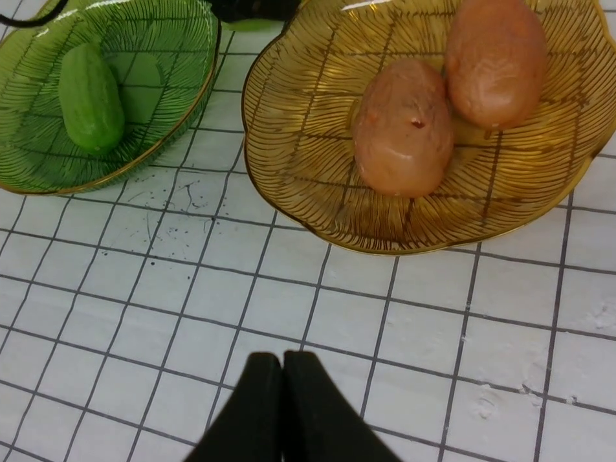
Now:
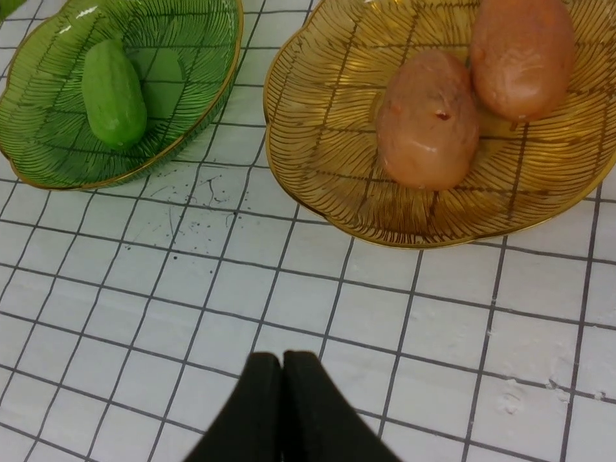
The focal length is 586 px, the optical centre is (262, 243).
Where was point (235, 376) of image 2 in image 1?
[214, 382]
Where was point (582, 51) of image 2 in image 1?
[554, 61]
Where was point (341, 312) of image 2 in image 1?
[319, 318]
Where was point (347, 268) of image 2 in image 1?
[325, 274]
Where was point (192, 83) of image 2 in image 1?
[170, 88]
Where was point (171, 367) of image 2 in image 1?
[147, 374]
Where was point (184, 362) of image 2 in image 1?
[161, 369]
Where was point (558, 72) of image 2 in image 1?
[530, 81]
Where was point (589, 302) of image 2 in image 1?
[561, 308]
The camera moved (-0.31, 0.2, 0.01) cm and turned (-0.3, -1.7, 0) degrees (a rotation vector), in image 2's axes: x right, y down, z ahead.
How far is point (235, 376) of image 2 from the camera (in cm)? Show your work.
Match in image 1: (214, 382)
Lens distortion: small
Corrected for the turn = (214, 382) rotated by (0.3, 1.7, 0) degrees = (232, 378)
Disparity in x = 232 − 235 = -3 px, too small to triangulate
Depth ≈ 39.8 cm
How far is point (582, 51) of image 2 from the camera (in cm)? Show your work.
Match in image 1: (554, 61)
Lens distortion: small
Corrected for the turn = (554, 61) rotated by (0.3, 1.7, 0) degrees = (577, 55)
Disparity in x = 577 − 582 = -5 px, too small to triangulate
Depth ≈ 39.9 cm
